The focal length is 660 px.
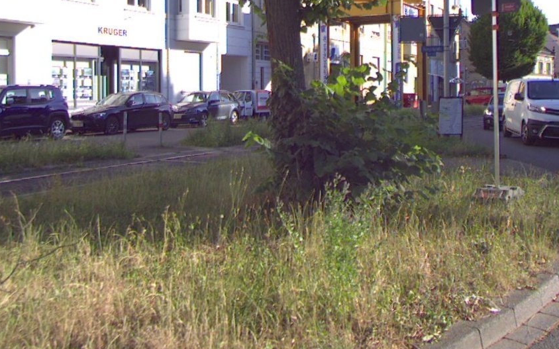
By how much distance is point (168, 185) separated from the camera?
8.81m

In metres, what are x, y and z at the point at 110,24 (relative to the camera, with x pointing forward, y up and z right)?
(27.18, 6.09, -7.19)

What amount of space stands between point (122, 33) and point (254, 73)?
10.9 meters

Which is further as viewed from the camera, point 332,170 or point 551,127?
point 551,127

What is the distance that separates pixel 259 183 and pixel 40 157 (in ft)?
21.7

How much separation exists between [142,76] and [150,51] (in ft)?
4.02

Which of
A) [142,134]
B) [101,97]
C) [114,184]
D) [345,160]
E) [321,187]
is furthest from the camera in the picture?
[101,97]

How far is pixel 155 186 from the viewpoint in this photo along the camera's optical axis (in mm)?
8948

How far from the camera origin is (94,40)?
26578mm

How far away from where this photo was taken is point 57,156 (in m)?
12.7

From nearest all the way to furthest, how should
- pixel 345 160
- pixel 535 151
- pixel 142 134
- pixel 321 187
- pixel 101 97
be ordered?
pixel 345 160
pixel 321 187
pixel 535 151
pixel 142 134
pixel 101 97

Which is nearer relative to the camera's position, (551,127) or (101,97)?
(551,127)

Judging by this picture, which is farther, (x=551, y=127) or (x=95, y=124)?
(x=95, y=124)

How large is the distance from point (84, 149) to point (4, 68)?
1223 cm

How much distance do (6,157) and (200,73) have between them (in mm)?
21900

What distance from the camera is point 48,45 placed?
2434 centimetres

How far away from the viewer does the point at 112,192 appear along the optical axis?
787 centimetres

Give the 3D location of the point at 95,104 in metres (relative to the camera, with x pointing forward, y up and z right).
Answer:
(21.97, 2.25, -6.28)

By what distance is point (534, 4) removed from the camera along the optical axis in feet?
232

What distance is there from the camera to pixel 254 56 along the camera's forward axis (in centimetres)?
3731

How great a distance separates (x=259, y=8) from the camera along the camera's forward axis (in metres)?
7.64

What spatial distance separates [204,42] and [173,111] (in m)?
8.25

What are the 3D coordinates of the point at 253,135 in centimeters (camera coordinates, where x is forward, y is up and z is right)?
(617, 35, -25)
